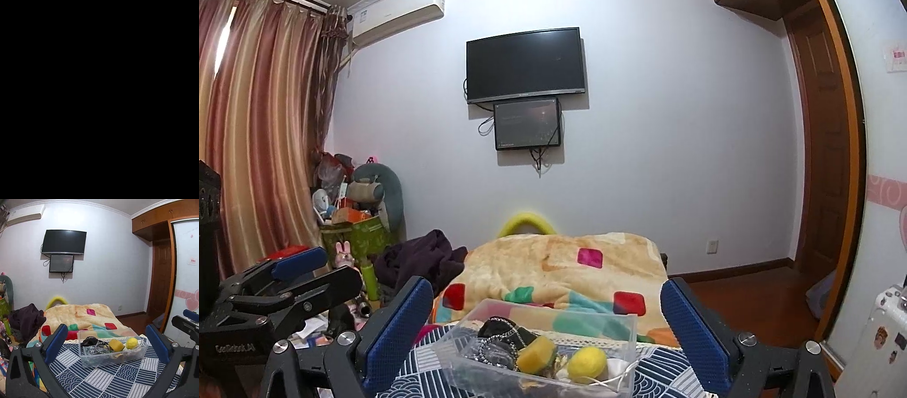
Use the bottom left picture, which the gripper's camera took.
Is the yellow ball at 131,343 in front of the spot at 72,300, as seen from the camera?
Yes.
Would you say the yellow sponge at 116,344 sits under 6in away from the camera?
No.
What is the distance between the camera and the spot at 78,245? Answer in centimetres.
It's roughly 135.6cm from the lens.
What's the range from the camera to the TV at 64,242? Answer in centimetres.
Somewhere near 125.1cm.
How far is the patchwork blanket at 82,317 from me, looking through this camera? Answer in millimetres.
Somewhere near 792mm.
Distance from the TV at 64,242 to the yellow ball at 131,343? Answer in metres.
My estimate is 1.591m.
